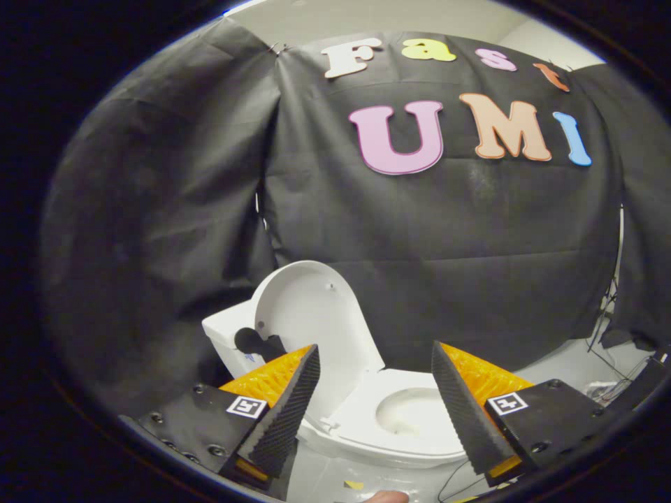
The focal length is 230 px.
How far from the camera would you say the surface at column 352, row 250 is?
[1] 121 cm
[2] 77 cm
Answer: [2]
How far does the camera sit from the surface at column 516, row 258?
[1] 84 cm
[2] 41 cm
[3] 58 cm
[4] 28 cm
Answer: [3]
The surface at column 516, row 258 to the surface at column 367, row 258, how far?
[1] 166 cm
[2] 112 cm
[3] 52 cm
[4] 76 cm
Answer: [3]
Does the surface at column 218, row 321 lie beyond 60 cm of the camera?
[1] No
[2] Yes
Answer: [1]
